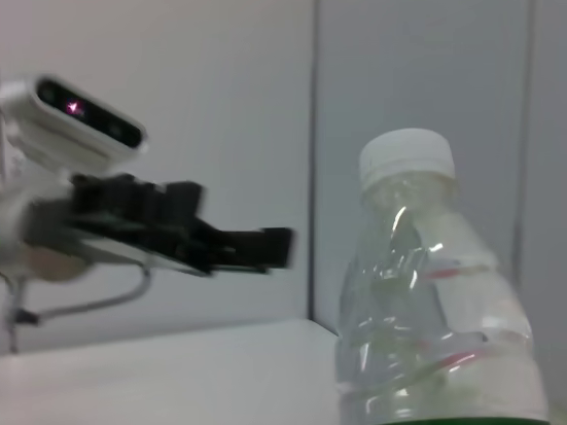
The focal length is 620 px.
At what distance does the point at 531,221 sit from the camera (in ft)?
1.734

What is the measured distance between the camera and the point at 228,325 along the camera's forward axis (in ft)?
2.876

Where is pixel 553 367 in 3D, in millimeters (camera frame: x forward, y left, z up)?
(515, -222, -128)

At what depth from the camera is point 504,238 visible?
55.7 centimetres

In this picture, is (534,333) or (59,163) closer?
(59,163)

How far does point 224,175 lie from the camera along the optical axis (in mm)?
844

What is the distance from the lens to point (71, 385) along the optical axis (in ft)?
2.208

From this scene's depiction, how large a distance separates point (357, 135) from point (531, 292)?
31.5 centimetres

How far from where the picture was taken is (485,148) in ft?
1.887

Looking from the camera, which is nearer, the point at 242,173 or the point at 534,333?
the point at 534,333

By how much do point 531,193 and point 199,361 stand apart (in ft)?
1.394

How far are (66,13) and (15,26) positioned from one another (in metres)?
0.058

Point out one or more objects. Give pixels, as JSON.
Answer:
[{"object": "bottle", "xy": [438, 326]}]

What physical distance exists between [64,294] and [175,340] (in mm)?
150

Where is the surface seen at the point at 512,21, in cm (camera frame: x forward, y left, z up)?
(54.0, -19.8, 16.5)

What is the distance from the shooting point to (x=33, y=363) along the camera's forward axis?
2.388 feet

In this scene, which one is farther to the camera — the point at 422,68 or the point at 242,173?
the point at 242,173

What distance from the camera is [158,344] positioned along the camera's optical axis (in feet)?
2.623
